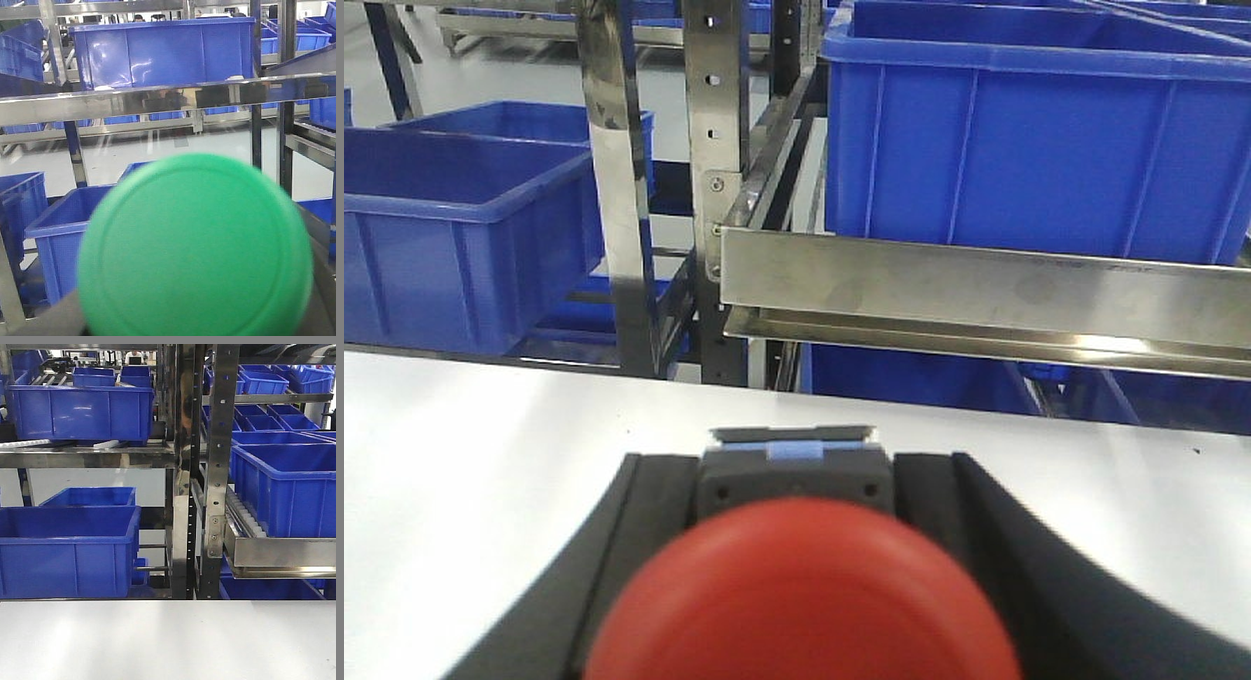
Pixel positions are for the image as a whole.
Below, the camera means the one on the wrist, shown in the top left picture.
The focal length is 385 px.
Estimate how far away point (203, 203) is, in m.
0.073
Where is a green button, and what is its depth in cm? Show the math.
Position in the image: (196, 265)
Edge pixels: (78, 263), (312, 263)
Span in pixels = 312 - 78 = 234 px
True span ≈ 4.4 cm
Distance from the camera = focal length * true span / span in pixels = 385 * 4.4 / 234 = 7.2 cm
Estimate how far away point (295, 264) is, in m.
0.070
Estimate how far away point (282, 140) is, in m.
1.352
